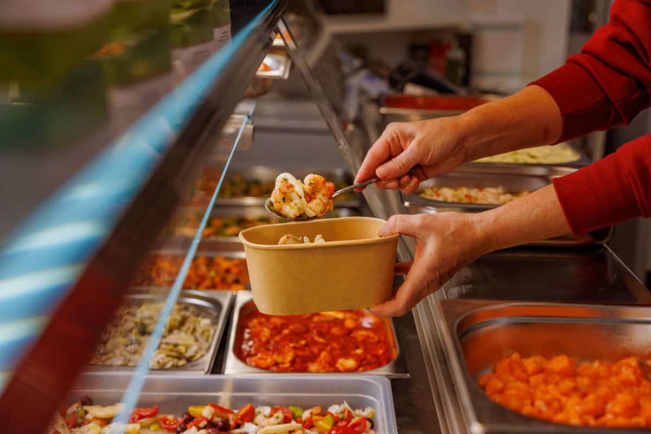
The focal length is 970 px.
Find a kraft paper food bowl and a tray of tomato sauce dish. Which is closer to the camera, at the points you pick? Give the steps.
Kraft paper food bowl: pixel (320, 266), depth ≈ 97.0 cm
Tray of tomato sauce dish: pixel (311, 343), depth ≈ 140.0 cm
Depths: 97.0 < 140.0
Answer: kraft paper food bowl
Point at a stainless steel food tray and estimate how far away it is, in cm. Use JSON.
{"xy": [510, 184], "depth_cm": 166.0}
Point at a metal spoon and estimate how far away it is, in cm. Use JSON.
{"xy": [336, 194], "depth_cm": 110.5}
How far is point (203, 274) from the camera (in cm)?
169.8
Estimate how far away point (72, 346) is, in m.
0.564
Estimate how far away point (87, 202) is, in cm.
58.7
